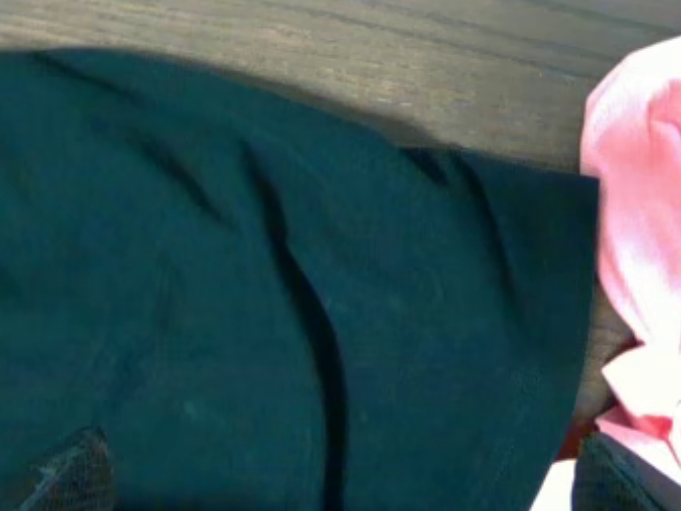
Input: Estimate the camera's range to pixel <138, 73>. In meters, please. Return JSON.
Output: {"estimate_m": 0.290}
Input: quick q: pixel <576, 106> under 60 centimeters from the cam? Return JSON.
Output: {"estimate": true}
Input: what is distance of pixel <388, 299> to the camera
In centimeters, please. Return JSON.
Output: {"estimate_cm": 25.9}
